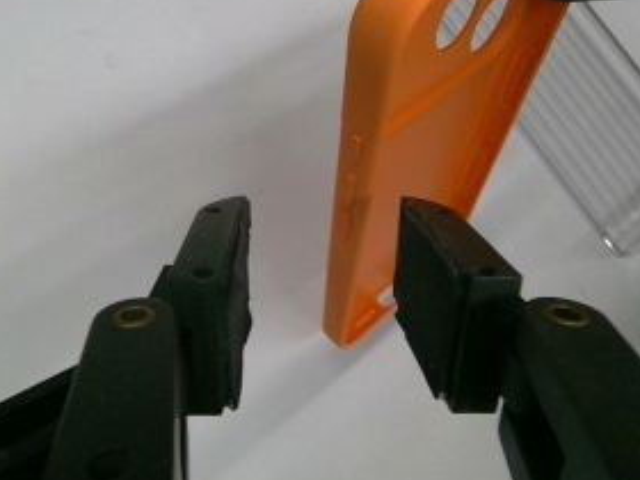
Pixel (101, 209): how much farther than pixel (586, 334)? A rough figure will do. About 147 mm.
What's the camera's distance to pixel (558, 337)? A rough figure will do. About 68 mm.
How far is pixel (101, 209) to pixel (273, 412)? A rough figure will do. About 118 mm.
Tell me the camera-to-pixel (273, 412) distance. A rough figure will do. About 215 mm.
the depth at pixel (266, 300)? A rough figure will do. About 227 mm.
